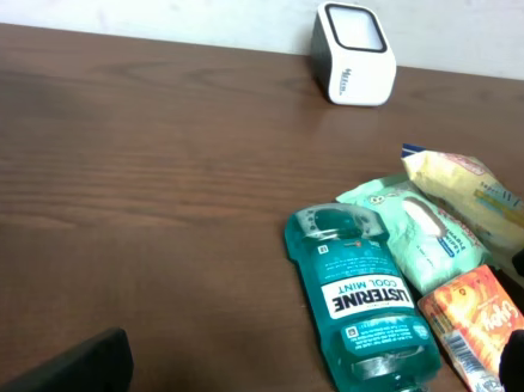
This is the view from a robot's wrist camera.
Looking down the gripper's axis, the fingertips are behind the barcode located at (461, 351) by 107 mm.
From the fingertips, the distance to the blue mouthwash bottle located at (378, 344) comes to 127 mm.
The snack packet located at (474, 317) sits 177 mm from the gripper's fingertips.
To line up with the barcode located at (461, 351), the gripper must shift right.
